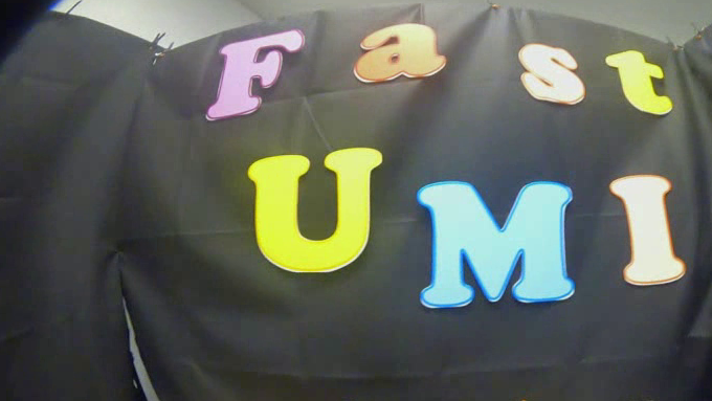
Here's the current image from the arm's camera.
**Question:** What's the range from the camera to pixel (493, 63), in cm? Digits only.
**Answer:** 80.8

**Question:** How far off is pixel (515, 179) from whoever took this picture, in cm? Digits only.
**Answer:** 72.3

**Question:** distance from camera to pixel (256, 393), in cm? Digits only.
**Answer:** 74.6

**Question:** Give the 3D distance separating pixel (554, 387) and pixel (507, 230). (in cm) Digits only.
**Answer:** 44.0

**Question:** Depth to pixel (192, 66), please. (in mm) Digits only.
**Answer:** 1063

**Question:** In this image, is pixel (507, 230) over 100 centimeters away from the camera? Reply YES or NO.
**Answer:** NO

